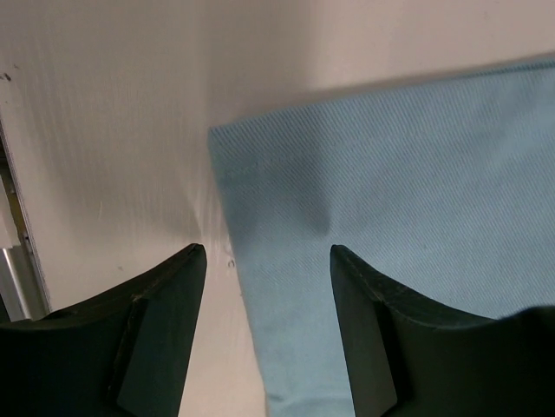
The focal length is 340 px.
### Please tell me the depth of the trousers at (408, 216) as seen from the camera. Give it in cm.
16.0 cm.

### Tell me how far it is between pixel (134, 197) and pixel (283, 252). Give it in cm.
7.1 cm.

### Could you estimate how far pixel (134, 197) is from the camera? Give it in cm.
14.2 cm.

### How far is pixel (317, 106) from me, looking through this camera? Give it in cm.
13.0 cm.

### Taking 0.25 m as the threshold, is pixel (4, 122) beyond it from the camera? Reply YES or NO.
NO.

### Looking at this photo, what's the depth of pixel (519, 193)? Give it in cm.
15.9 cm.

